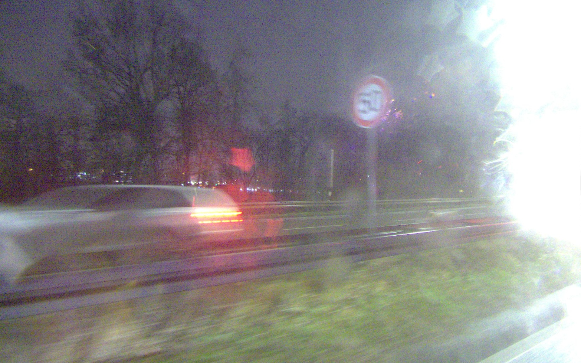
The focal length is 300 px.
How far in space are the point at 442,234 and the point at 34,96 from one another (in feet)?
96.1

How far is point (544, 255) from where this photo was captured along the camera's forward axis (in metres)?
6.29

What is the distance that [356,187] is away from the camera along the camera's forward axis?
23.6 metres

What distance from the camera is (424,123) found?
3311 cm

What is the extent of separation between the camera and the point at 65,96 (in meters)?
20.9

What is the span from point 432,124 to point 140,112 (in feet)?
99.2

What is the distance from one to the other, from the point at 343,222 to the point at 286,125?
34496 millimetres

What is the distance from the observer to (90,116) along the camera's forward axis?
2335 centimetres

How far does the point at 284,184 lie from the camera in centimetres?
1803

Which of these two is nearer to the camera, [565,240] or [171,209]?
[171,209]

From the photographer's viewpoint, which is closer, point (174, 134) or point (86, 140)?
point (86, 140)

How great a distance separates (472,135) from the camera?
29.9m

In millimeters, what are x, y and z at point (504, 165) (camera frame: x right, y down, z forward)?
(29069, -2425, 40824)

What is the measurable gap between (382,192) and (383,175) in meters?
2.05

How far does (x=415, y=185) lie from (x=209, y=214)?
88.2 ft

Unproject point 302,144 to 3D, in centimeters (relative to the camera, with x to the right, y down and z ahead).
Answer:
(146, -592, 4689)

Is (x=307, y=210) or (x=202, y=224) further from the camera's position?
(x=307, y=210)

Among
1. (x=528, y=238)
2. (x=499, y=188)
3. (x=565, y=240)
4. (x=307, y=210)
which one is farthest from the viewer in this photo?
(x=499, y=188)

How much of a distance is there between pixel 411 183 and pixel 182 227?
27.5 metres

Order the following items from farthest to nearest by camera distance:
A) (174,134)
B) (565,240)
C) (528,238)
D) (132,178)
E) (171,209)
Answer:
(132,178), (174,134), (565,240), (528,238), (171,209)

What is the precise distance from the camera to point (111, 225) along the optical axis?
16.7 ft

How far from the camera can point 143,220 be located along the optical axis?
5.35 meters

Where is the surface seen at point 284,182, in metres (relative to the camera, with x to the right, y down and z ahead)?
(-0.56, -0.08, 19.64)
